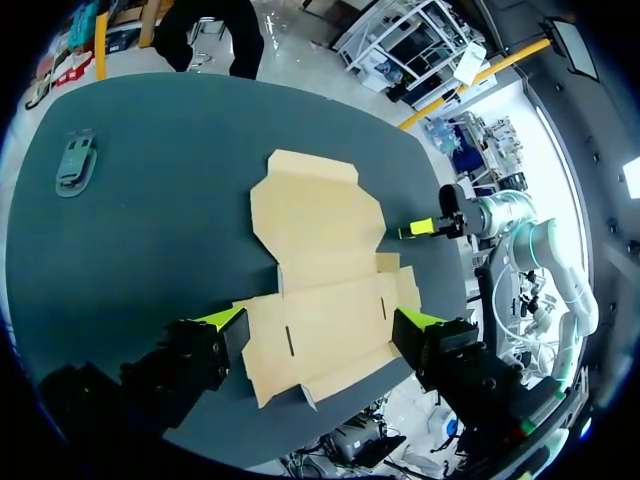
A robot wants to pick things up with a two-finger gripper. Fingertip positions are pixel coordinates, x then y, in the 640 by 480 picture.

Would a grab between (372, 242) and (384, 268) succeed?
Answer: No

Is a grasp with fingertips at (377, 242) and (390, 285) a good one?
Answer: Yes

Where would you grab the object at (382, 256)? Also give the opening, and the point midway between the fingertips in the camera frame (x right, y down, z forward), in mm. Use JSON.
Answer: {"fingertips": [[379, 277], [388, 250]], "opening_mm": 60, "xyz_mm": [114, 53, 372]}

